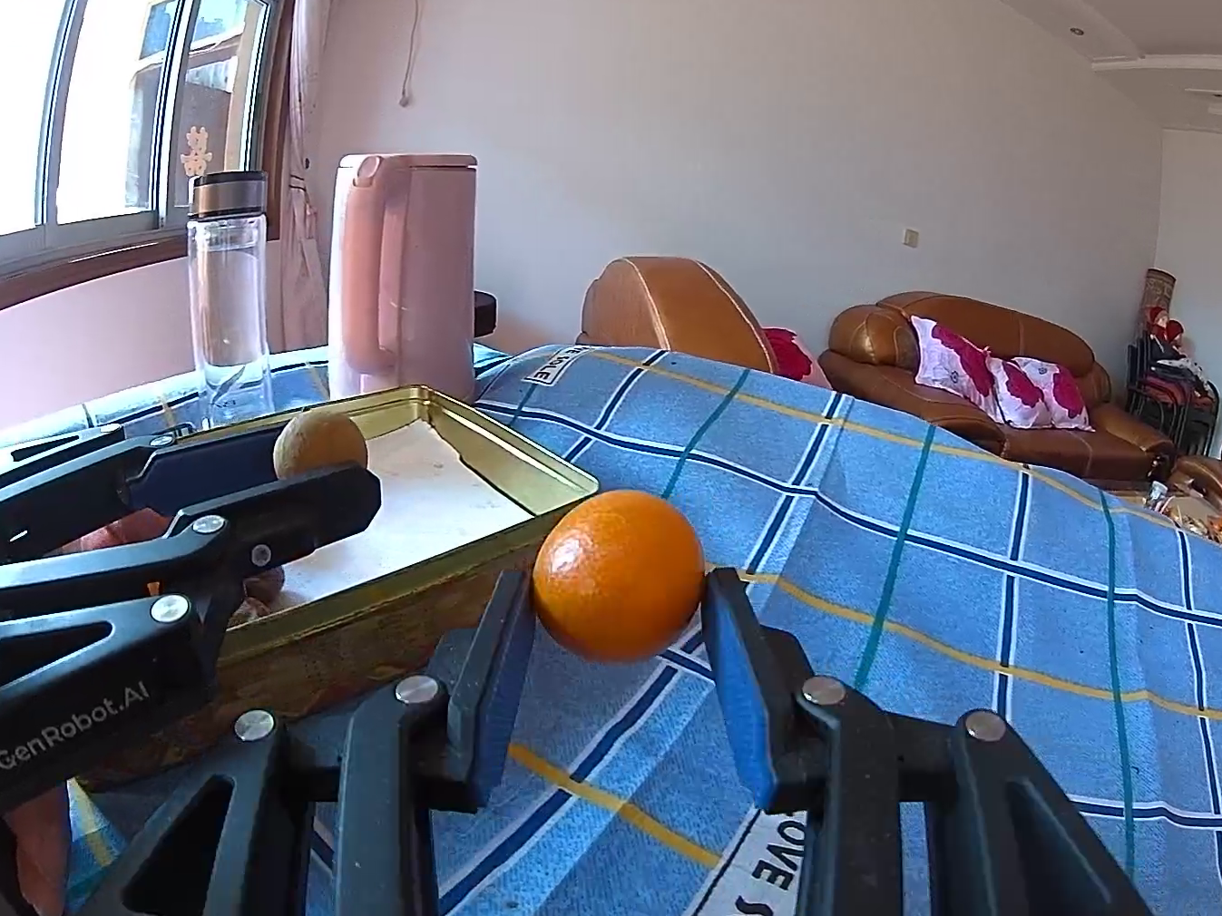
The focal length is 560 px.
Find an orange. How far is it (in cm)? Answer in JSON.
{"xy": [620, 570], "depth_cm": 10.7}
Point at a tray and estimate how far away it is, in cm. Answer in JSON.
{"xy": [302, 660], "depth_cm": 16.6}
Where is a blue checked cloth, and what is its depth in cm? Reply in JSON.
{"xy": [948, 578], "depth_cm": 27.6}
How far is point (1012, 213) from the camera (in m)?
2.408
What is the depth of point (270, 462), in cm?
13.8
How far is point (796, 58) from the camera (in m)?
2.089
